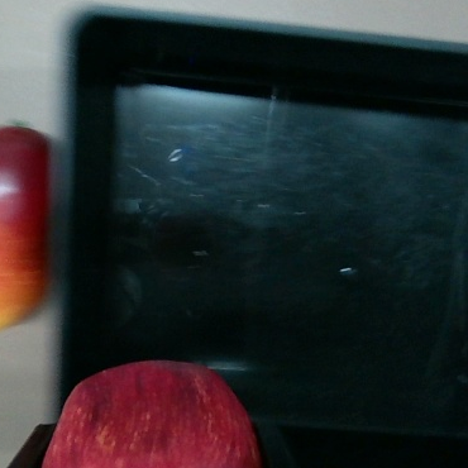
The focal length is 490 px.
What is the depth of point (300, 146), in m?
0.292
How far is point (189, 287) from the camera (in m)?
0.314
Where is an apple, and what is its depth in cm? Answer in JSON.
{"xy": [151, 458], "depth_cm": 11.6}
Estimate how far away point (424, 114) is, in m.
0.288
